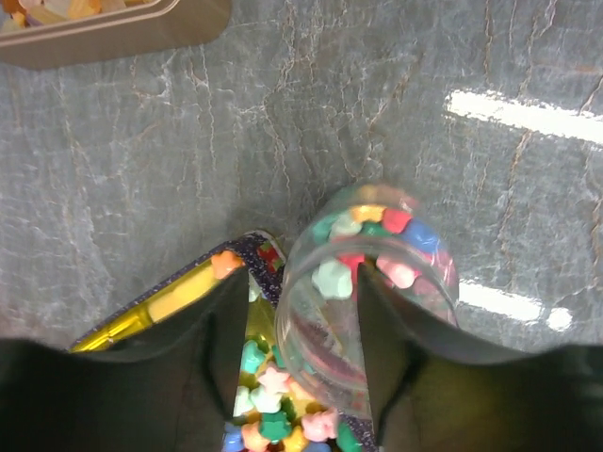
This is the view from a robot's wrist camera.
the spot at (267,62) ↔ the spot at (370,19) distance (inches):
3
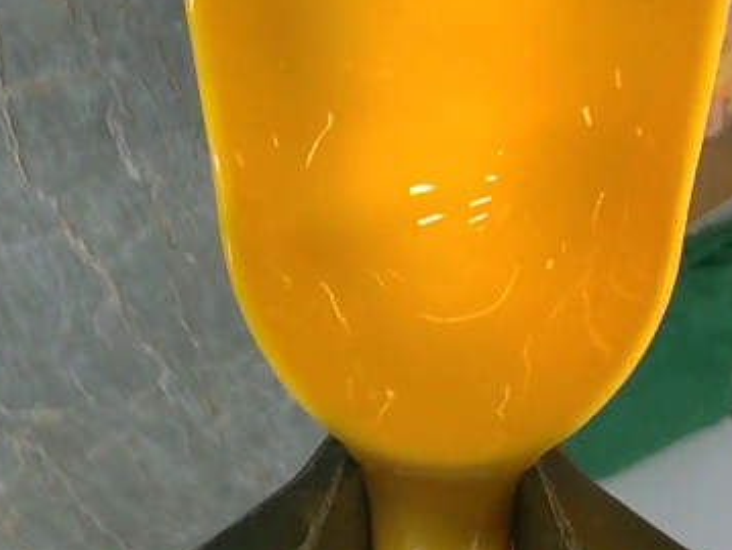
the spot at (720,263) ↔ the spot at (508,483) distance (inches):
21
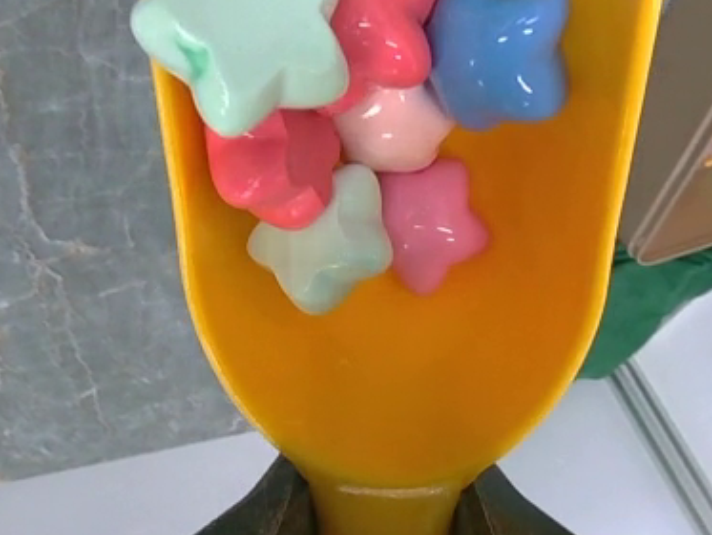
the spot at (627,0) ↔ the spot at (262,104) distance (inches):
2
